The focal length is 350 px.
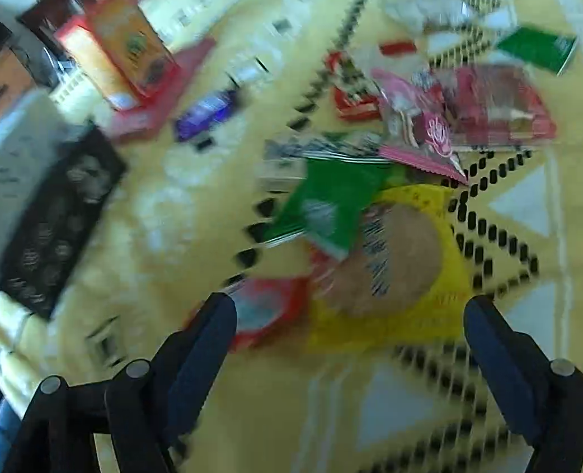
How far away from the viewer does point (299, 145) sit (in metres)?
0.21

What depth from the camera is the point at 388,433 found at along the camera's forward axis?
4.77 inches

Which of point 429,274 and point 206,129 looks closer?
point 429,274

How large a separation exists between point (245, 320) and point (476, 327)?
0.361ft

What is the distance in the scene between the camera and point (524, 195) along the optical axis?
14.8cm

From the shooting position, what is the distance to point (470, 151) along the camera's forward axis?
17.5cm

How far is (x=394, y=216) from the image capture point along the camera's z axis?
0.521 feet

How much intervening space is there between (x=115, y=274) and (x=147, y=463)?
23.6 centimetres

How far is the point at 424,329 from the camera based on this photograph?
137 millimetres

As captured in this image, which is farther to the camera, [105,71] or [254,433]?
[105,71]

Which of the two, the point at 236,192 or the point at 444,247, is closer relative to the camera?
the point at 444,247

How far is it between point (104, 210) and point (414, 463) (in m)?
0.34

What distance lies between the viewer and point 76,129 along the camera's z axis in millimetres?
291

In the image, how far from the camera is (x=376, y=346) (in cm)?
14.4

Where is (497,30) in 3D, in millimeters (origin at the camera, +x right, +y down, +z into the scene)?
(174, -181, 221)

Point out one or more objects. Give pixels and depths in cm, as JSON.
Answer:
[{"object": "round biscuit", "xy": [391, 266], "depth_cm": 15.0}, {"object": "black patterned box", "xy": [56, 222], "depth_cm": 26.9}]

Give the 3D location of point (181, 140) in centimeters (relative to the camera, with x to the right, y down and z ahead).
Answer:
(-10.9, -9.0, 31.3)

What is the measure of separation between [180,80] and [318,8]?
0.19m
